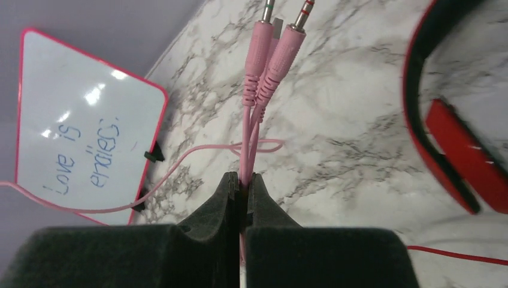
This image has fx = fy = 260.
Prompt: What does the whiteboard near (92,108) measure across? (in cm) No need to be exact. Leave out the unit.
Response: 30

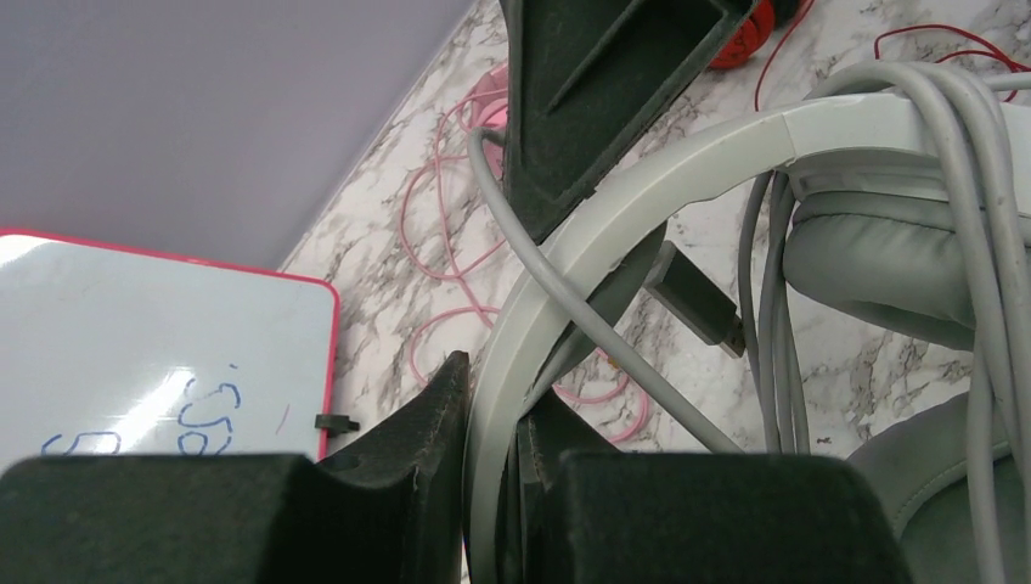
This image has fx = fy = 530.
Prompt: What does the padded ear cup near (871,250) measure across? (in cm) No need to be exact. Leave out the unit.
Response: 4

